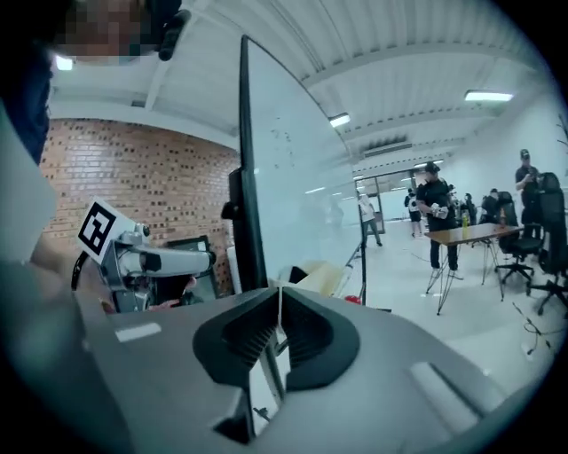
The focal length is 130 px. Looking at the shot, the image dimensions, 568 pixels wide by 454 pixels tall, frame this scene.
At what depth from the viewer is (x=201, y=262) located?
0.149m

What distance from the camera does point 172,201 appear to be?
1.221m

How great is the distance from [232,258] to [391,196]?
5134 mm

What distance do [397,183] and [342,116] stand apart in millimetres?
3931

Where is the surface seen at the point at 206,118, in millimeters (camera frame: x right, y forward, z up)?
(-1129, 1541, 1569)

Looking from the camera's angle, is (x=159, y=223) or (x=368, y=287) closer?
(x=159, y=223)

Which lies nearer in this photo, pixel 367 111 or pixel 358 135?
pixel 367 111

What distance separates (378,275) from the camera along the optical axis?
5.851 feet

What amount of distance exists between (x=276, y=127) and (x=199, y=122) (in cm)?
202.3

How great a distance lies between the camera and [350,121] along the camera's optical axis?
2.039 m

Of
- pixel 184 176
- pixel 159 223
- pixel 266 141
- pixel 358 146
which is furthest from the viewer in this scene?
pixel 358 146

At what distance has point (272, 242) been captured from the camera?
9.46 inches

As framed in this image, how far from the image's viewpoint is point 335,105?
1657 millimetres

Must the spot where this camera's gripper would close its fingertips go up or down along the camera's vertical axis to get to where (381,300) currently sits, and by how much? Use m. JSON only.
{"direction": "down", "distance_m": 0.863}

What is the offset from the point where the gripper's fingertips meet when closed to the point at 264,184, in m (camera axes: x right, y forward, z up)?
(-0.025, 0.130, 0.122)

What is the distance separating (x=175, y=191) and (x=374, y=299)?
2.643 m

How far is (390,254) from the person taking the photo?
2.417 m

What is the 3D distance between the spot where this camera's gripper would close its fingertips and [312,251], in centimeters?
27.7

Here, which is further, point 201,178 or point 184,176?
point 201,178

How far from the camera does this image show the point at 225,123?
5.890ft

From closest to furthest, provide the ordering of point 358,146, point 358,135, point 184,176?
point 184,176
point 358,135
point 358,146

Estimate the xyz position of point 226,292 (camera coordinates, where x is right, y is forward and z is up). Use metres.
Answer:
(-0.742, 1.614, -0.935)

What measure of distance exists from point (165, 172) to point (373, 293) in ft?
9.477

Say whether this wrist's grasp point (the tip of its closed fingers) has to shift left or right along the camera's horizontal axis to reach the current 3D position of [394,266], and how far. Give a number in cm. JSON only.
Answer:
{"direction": "right", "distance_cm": 200.1}

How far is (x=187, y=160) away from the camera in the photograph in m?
1.364

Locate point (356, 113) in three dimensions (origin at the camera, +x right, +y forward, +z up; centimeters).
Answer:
(132.7, 180.6, 194.6)

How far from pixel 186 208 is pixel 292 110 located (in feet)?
4.956
